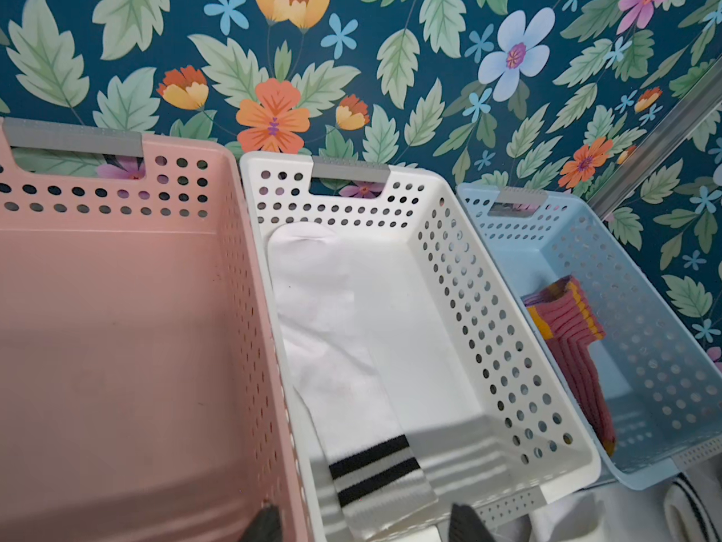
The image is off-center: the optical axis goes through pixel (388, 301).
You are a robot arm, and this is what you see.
1. Could you work out the 3D offset from the gripper's fingertips to the white sock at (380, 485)? Three numbers please, in m, along the camera axes: x right, y down, z forward.
(0.006, 0.072, 0.187)
